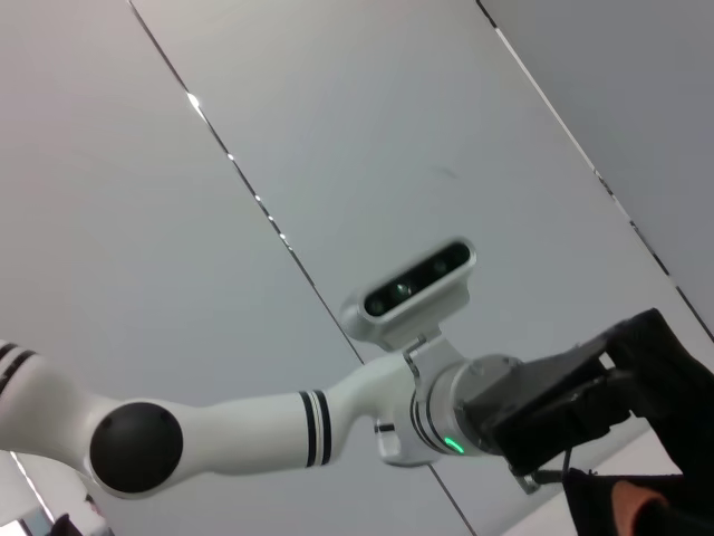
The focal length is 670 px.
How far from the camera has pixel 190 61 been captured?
94.6cm

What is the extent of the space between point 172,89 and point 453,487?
0.661 meters

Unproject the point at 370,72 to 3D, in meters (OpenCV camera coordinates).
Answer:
(0.009, -0.278, 0.955)

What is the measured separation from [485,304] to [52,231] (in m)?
0.592

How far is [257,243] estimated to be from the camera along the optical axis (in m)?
0.924

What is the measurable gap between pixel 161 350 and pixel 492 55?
614 mm

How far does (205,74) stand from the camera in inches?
37.22

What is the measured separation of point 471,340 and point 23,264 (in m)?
0.608

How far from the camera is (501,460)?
2.975ft

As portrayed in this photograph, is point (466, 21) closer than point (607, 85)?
No

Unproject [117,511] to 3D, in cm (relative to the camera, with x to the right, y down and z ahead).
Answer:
(-32.3, 31.8, 89.3)

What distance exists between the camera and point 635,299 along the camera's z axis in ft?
3.056

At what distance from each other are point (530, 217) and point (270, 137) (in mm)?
377

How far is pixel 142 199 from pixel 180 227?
64 millimetres

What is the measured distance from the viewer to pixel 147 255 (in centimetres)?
91.7

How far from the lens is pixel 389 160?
942mm

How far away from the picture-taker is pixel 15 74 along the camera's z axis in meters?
0.932

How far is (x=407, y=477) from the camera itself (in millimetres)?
908

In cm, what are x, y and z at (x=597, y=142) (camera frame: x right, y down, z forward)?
(31.3, -17.0, 91.5)
